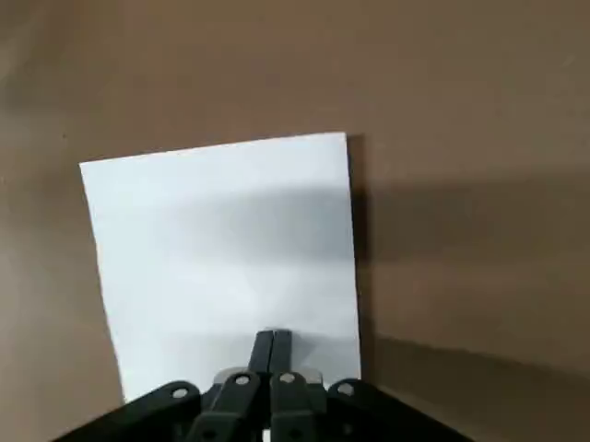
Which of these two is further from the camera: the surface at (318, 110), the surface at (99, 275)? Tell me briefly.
The surface at (99, 275), it's more distant.
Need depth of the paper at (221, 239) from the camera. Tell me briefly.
The paper at (221, 239) sits about 16.9 cm away.
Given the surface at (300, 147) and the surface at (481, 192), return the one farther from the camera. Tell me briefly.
The surface at (300, 147) is more distant.
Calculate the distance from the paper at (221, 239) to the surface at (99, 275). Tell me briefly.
They're about 12.1 cm apart.
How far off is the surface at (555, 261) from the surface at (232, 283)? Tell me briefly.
Straight line: 12.6 cm.
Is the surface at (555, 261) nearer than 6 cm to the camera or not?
no
